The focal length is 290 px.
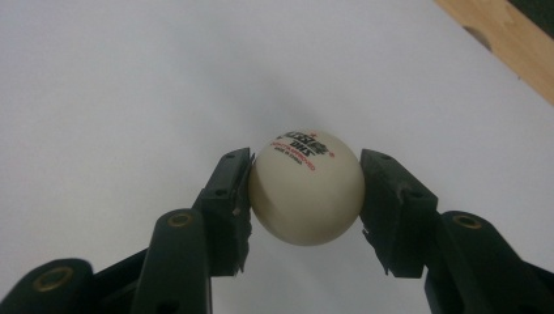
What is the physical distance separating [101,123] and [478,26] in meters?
0.375

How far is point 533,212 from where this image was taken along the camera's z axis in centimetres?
24.0

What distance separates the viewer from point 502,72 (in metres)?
0.269

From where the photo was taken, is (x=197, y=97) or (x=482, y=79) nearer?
(x=197, y=97)

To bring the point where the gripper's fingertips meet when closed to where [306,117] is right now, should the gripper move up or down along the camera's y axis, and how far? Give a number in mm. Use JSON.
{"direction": "up", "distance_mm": 38}

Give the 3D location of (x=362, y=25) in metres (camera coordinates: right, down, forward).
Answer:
(0.078, -0.118, 0.255)

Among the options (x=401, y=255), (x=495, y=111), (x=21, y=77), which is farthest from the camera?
(x=495, y=111)

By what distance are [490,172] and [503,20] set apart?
19.0 cm

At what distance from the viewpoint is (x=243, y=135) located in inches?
8.50

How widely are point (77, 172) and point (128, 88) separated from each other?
6.9cm

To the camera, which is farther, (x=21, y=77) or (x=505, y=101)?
(x=505, y=101)

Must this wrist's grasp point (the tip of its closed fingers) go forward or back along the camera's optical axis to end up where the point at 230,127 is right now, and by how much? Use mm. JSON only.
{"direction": "forward", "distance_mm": 103}

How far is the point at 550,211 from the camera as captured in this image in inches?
9.56

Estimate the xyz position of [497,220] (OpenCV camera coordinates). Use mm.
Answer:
(183, 53, 233)

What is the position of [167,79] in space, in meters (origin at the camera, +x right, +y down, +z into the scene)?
(-0.083, -0.059, 0.216)

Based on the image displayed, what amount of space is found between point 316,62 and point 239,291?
18.7 cm

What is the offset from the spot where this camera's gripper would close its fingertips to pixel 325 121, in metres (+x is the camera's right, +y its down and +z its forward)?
(0.031, -0.035, 0.116)

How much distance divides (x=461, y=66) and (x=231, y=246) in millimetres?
285

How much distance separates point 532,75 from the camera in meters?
0.298

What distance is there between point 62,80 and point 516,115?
38.1cm

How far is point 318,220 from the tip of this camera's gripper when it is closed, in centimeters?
3.8

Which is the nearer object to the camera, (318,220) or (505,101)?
(318,220)

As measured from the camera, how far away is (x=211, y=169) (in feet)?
0.676

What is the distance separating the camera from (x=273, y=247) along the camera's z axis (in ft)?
0.661

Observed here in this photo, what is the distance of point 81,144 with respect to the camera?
0.644 ft

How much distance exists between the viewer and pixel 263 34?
0.237 meters

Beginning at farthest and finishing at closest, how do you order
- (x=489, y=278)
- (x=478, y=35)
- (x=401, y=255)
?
(x=478, y=35) → (x=401, y=255) → (x=489, y=278)
